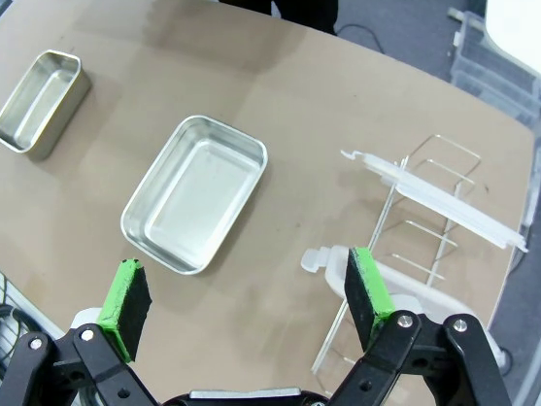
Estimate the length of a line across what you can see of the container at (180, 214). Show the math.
True size ≈ 12.7 cm
Edges: (151, 167), (236, 218)
Size in the image = √((236 - 151)² + (218 - 167)²) = 99 px
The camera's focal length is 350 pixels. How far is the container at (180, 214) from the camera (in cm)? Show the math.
Distance from the camera = focal length × true size / size in the image = 350 × 12.7 / 99 = 44.9 cm
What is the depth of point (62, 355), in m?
0.083
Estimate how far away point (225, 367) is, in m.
0.399
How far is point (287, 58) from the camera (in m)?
0.522
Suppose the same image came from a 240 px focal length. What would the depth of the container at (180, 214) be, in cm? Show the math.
Distance from the camera = focal length × true size / size in the image = 240 × 12.7 / 99 = 30.8 cm
